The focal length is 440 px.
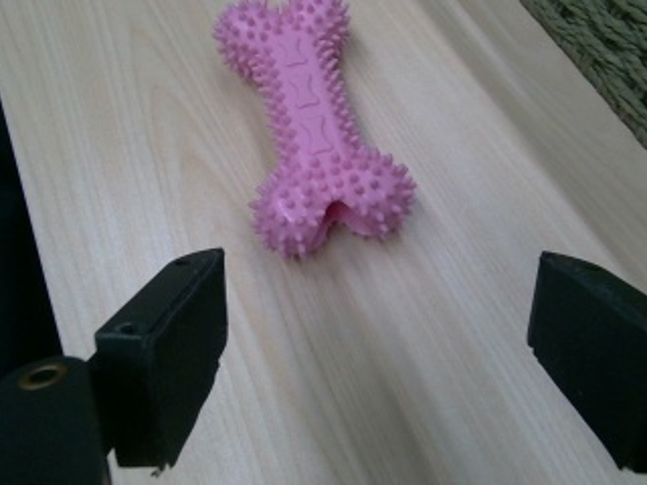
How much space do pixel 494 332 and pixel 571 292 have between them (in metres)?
0.081

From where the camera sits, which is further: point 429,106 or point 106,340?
point 429,106

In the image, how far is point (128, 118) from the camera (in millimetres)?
202

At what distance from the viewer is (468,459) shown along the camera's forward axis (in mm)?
144

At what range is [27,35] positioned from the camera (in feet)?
0.737

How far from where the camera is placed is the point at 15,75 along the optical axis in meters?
0.216

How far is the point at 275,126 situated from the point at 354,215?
4.5 cm

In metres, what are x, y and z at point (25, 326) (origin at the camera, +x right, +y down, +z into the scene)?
(-0.154, 0.043, 0.230)

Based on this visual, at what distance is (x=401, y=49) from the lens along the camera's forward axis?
0.669 ft

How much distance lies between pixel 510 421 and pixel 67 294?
17.1 centimetres

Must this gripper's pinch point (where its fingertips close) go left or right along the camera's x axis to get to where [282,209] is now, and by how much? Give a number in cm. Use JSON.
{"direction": "left", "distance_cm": 2.6}

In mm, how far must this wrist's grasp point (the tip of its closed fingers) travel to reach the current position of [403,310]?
56

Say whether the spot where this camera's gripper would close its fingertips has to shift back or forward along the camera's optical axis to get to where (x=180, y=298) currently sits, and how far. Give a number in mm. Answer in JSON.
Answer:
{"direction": "back", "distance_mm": 35}

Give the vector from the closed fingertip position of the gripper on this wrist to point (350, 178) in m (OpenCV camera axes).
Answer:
(-0.002, -0.028, 0.038)

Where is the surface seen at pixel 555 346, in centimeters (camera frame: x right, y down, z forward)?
(4.6, 2.1, 8.6)

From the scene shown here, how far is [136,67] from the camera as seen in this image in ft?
0.696

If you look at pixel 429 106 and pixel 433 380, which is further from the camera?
pixel 429 106

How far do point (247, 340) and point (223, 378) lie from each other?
1.6 centimetres

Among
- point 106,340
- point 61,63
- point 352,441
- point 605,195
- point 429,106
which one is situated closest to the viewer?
point 106,340

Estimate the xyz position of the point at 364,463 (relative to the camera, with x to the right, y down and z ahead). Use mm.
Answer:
(14, 74, 146)

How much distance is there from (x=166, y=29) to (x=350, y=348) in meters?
0.180

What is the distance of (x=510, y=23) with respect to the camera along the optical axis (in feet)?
0.671

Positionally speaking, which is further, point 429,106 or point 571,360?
point 429,106

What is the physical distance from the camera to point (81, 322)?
0.170 m

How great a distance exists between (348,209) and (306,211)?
19 mm

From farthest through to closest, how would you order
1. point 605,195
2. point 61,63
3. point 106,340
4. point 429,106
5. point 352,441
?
point 61,63, point 429,106, point 605,195, point 352,441, point 106,340

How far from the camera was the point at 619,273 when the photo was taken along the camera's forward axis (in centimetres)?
16.1
